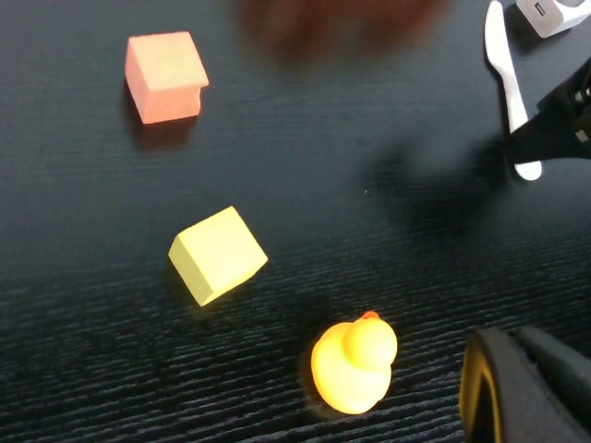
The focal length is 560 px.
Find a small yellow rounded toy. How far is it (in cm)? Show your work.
Pixel: (354, 354)
Endpoints: (322, 396), (391, 328)
Size in the image = √((391 − 322)² + (396 − 328)²) = 97 px
True size ≈ 5.5 cm
Depth = focal length × true size ÷ size in the image = 560 × 5.5 ÷ 97 = 31.8 cm
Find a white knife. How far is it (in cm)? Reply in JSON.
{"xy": [495, 34], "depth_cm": 50.8}
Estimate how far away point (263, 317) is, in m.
0.334
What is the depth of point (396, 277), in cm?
37.5
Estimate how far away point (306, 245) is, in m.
0.362
